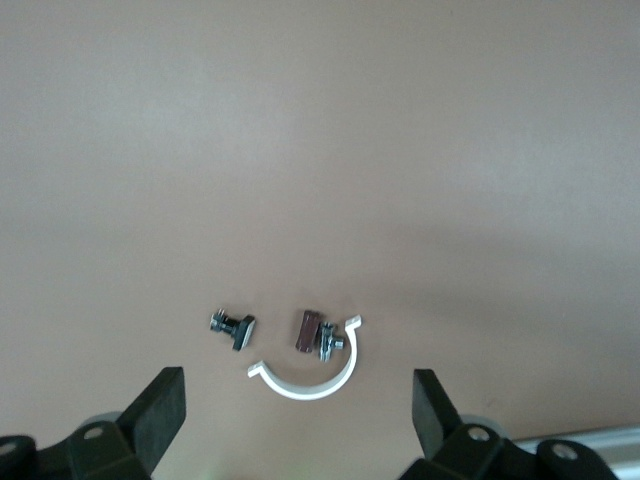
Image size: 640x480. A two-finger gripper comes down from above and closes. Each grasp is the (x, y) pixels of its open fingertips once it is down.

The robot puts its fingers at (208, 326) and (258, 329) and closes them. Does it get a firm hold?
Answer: Yes

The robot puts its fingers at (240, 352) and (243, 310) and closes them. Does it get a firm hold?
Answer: Yes

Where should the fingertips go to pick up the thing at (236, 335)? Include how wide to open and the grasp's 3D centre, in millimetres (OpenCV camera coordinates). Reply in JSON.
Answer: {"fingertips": [[229, 348], [234, 312]], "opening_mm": 62, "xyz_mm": [-144, 138, 615]}

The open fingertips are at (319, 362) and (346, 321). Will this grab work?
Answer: No

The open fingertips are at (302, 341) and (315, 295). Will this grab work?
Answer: No

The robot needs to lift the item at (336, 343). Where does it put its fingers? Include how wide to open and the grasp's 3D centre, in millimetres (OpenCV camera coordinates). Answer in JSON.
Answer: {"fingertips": [[313, 359], [322, 308]], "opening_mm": 88, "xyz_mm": [-9, 143, 615]}

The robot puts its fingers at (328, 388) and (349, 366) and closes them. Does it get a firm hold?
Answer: No

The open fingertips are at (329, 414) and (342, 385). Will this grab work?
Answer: No

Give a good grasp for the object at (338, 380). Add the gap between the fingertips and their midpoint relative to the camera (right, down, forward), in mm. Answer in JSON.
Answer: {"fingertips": [[324, 370], [352, 384]], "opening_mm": 52, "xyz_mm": [25, 217, 630]}

